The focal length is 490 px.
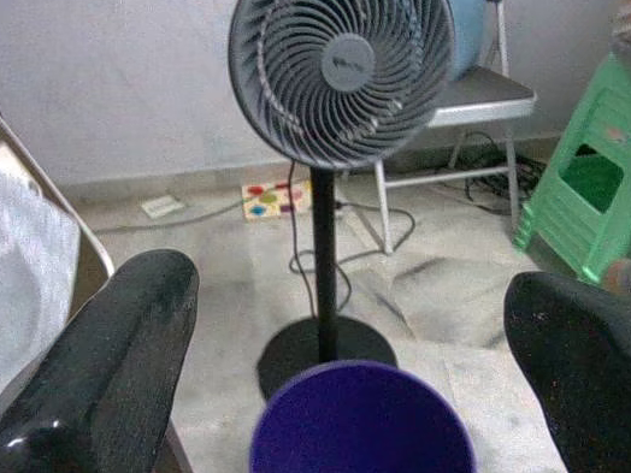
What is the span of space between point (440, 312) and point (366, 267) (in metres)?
0.219

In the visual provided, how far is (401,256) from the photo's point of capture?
1266mm

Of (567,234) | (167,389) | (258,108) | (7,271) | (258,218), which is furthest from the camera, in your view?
(258,218)

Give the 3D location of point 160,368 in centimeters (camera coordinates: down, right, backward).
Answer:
(2.2, -2.6, -8.0)

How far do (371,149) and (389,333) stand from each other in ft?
1.889

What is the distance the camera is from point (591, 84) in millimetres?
1036

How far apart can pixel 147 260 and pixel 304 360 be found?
36.73 inches

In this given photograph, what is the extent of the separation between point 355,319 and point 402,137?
0.582 meters

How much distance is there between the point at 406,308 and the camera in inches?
44.22

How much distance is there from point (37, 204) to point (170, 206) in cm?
115.5

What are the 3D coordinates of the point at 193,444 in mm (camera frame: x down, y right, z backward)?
(382, -224, -883)

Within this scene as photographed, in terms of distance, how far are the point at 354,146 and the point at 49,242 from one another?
36.9 cm

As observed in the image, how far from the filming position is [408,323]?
109.0cm

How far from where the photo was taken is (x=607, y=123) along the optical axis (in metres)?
1.002

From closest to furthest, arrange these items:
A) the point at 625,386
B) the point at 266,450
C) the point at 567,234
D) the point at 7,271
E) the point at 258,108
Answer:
the point at 625,386 → the point at 7,271 → the point at 258,108 → the point at 266,450 → the point at 567,234

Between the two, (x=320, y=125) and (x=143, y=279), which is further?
(x=320, y=125)

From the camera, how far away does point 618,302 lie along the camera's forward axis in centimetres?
7.5

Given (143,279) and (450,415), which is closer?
(143,279)

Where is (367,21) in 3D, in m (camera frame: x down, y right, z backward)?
(-0.230, 0.056, -0.529)

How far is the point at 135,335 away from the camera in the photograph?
0.224 ft

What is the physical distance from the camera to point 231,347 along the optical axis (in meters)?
1.053

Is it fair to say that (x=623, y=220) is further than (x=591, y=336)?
Yes

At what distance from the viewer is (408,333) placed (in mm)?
1065
